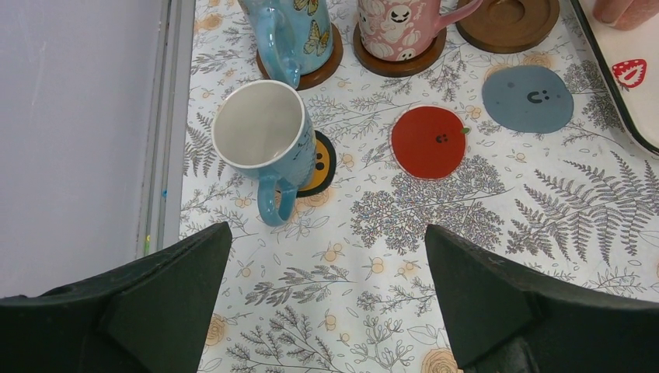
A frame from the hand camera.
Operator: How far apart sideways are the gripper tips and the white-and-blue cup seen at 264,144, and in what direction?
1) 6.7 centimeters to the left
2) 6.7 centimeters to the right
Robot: 1
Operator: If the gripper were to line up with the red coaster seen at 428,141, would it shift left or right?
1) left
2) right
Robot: 2
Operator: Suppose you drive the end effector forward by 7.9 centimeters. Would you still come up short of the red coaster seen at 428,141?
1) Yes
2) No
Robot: 1
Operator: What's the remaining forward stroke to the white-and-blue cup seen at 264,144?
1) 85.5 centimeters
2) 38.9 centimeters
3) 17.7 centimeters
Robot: 3
